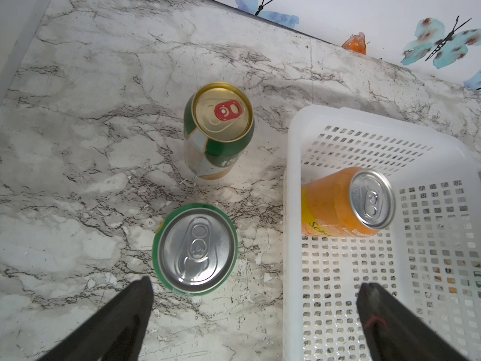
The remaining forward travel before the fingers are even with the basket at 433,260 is 149 mm.
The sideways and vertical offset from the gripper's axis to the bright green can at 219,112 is 30 mm to the left and 39 mm up.
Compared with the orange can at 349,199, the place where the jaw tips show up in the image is lower.
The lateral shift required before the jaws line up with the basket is 239 mm to the right.
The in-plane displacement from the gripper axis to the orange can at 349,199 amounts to 84 mm to the right and 26 mm down.
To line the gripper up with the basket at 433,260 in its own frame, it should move 239 mm to the right and 151 mm down.
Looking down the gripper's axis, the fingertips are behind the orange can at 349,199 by 100 mm.
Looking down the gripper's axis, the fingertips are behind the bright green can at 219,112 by 127 mm.
